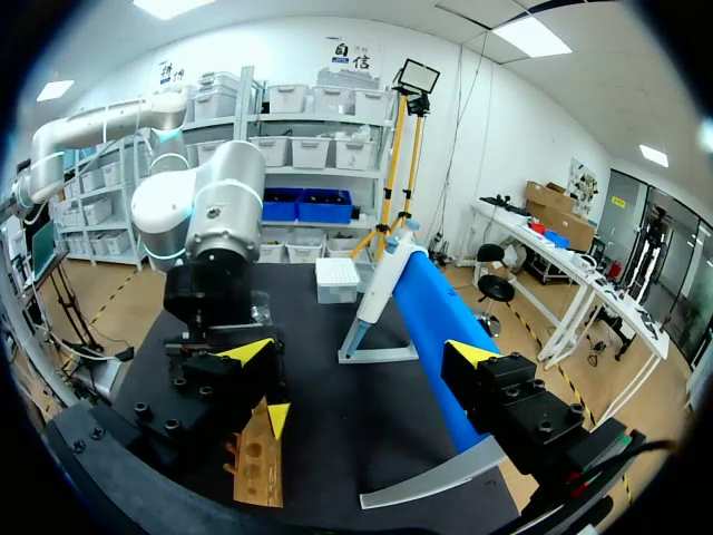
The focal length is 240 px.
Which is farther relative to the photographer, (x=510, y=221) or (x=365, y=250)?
(x=365, y=250)

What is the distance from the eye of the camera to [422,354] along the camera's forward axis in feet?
0.670

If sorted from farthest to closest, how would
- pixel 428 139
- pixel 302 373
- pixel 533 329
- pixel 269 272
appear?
pixel 428 139 > pixel 533 329 > pixel 269 272 > pixel 302 373

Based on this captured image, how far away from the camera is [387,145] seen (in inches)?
76.58

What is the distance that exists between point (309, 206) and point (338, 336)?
1.397m

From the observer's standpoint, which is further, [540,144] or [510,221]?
[540,144]

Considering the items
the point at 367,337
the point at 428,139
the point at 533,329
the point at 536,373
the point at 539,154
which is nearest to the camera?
the point at 367,337

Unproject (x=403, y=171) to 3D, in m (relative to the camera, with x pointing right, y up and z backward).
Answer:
(0.426, 0.897, -2.219)

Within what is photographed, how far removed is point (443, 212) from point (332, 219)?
141.0 cm

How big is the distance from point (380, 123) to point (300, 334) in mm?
1608

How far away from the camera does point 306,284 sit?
658 mm

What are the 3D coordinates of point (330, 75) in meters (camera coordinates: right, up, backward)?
(-0.295, 1.757, -1.710)

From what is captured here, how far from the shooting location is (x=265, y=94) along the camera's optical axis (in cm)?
165.1

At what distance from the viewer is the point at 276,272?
0.695 m

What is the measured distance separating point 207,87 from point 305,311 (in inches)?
76.20

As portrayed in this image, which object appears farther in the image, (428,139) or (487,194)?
(487,194)

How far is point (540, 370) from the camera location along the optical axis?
121.6 centimetres

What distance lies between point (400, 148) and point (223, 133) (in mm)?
1748

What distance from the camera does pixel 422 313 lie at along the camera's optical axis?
0.226 m

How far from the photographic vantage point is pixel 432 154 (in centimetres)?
221.7

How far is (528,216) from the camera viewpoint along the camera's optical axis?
1767 mm

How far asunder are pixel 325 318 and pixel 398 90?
1.581 metres

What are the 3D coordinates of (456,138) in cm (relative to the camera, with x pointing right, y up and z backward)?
(100.5, 129.0, -211.2)
